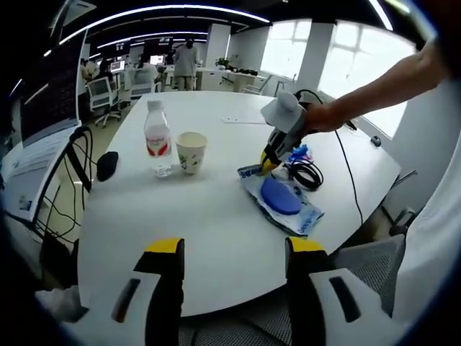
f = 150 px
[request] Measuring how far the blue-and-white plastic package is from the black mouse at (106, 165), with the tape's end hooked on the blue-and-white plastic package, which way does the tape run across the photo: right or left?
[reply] left
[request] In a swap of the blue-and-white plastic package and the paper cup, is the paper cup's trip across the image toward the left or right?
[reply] right
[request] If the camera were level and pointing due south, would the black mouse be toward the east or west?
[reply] east
